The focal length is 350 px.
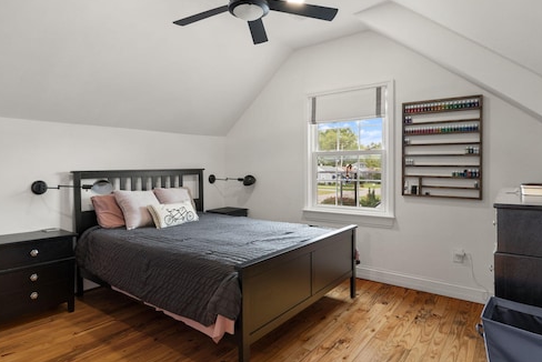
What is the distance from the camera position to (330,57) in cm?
414

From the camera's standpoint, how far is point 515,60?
8.39ft

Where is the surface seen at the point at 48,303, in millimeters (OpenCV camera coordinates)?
(-1883, 1031, 2894)

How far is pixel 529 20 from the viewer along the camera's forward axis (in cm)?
174

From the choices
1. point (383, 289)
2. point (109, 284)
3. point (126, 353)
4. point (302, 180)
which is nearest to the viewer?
point (126, 353)

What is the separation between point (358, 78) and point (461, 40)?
1169mm

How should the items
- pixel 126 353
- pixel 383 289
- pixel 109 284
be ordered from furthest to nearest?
pixel 383 289 → pixel 109 284 → pixel 126 353

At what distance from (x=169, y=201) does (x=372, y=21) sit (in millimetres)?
2798

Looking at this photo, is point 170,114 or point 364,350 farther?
point 170,114

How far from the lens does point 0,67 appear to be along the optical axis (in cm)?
255

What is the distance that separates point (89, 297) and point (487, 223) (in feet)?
12.7

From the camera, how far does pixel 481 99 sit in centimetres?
326

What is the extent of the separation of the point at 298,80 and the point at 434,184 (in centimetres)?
204

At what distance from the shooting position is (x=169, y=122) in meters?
4.27

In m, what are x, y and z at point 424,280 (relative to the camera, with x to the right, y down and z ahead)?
(1.56, 1.00, 3.69)

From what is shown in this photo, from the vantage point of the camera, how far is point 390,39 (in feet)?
12.1

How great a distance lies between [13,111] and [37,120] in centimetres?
23

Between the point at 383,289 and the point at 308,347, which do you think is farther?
the point at 383,289

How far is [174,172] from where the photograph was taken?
436 cm

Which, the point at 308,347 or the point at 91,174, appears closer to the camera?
the point at 308,347

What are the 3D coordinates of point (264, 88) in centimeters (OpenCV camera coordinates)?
(-9, -130, 474)

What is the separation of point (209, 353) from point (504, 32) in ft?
9.19

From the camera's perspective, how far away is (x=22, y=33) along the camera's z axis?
240 cm
